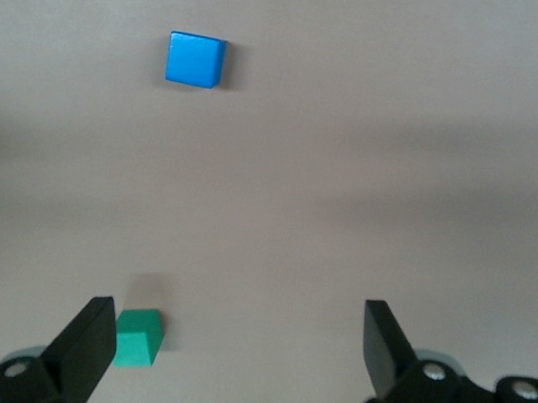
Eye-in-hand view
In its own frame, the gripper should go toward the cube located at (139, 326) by 15.0 cm to the left and 19.2 cm down.
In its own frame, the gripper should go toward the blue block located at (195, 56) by 6.3 cm to the left and 12.8 cm up.
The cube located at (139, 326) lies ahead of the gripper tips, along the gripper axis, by 33.8 cm.
